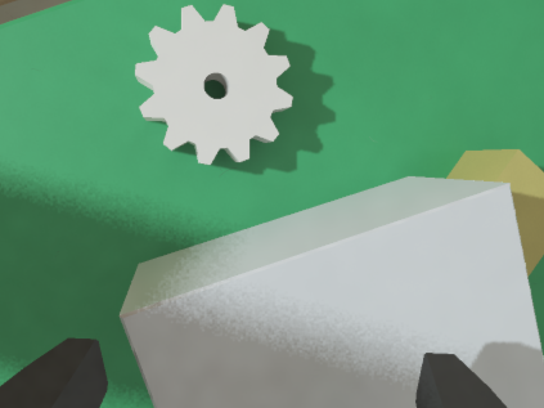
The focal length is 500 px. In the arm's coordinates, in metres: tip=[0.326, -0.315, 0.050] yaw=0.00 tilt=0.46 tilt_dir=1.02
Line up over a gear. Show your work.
Gear: at (223, 64)
Going straight down, the gripper lands at: (256, 357)
Gap right in the picture: about -0.006 m
Gap up in the picture: about 0.086 m
Picture right, in the arm's axes = (cos(yaw), sin(yaw)) = (cos(0.00), sin(0.00)) = (1.000, 0.000)
Picture up, in the arm's axes = (-sin(yaw), cos(yaw)) = (0.000, 1.000)
Move = gap right * picture right + gap up * picture up = -0.006 * (1.000, 0.000) + 0.086 * (0.000, 1.000) = (-0.006, 0.086) m
Target = tip + move = (0.326, -0.315) + (-0.006, 0.086) = (0.320, -0.229) m
Length of the move = sqrt((-0.006)^2 + 0.086^2) = 0.086 m
Lined up to begin with (within 0.02 m)? 0.086 >= 0.02, so no
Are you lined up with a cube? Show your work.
Cube: at (529, 196)
Going straight down, the gripper lands at: (256, 357)
Gap right in the picture: about 0.108 m
Gap up in the picture: about 0.044 m
Picture right, in the arm's axes = (cos(yaw), sin(yaw)) = (cos(0.00), sin(0.00)) = (1.000, 0.000)
Picture up, in the arm's axes = (-sin(yaw), cos(yaw)) = (0.000, 1.000)
Move = gap right * picture right + gap up * picture up = 0.108 * (1.000, 0.000) + 0.044 * (0.000, 1.000) = (0.108, 0.044) m
Target = tip + move = (0.326, -0.315) + (0.108, 0.044) = (0.434, -0.271) m
Length of the move = sqrt(0.108^2 + 0.044^2) = 0.117 m
Lined up (within 0.02 m)? 0.117 >= 0.02, so no
